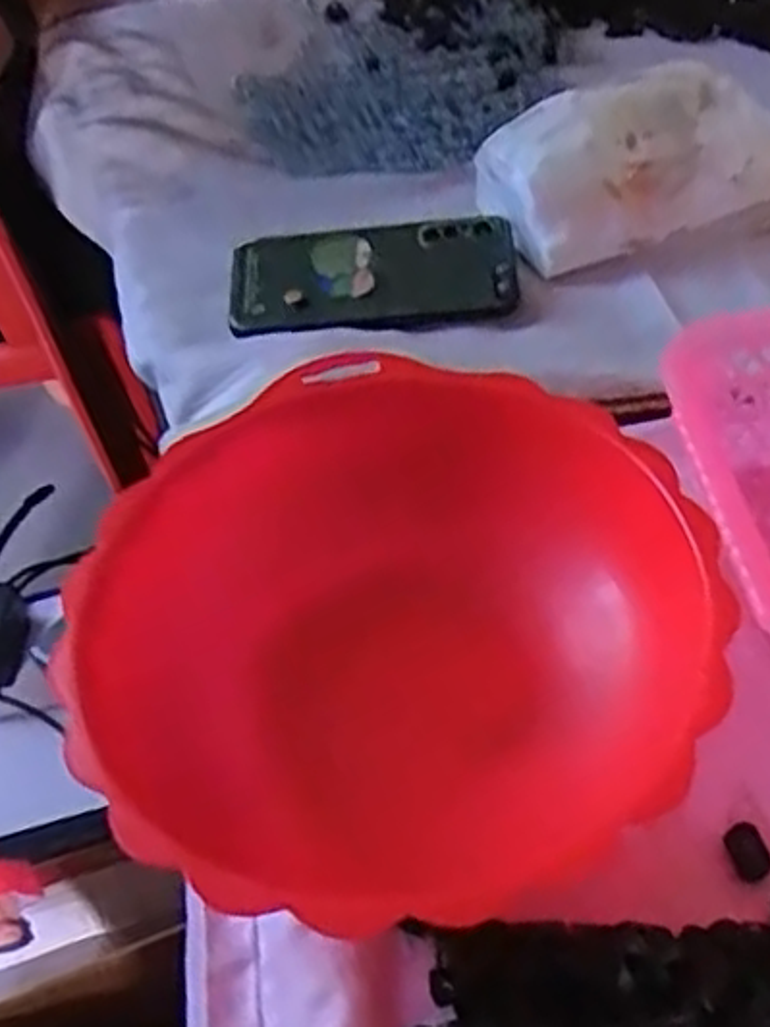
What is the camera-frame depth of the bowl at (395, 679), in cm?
46.5
